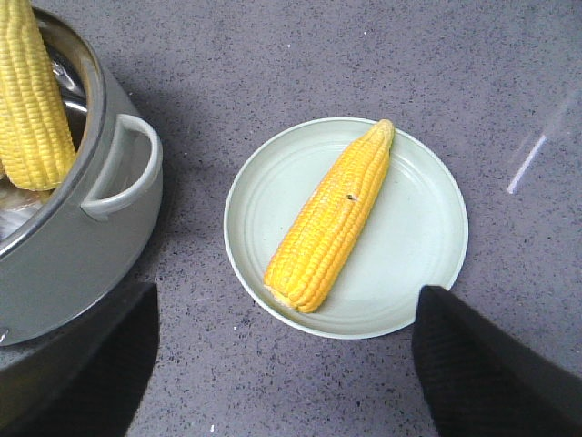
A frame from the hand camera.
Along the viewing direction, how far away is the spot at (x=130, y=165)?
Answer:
12.4 in.
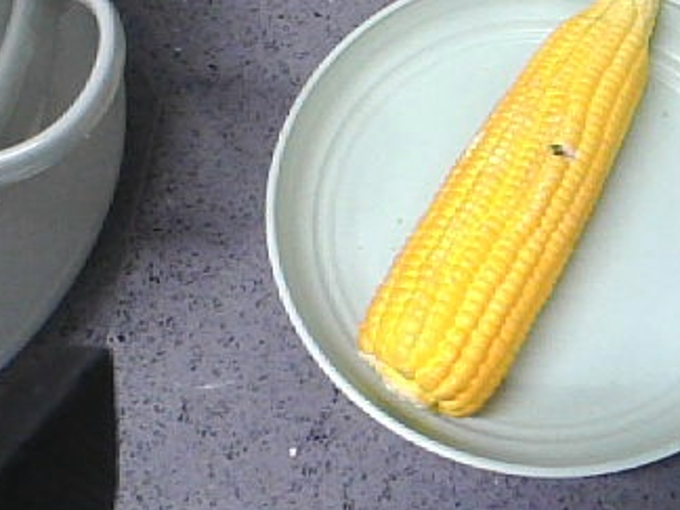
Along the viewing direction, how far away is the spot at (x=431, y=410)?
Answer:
13.7 in.
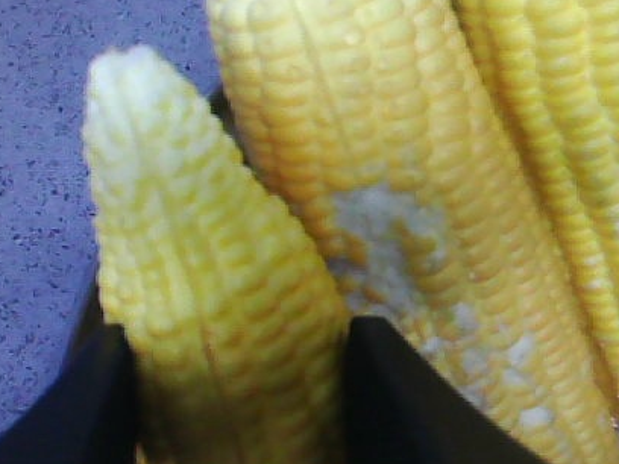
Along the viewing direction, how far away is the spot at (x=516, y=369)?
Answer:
5.9 in.
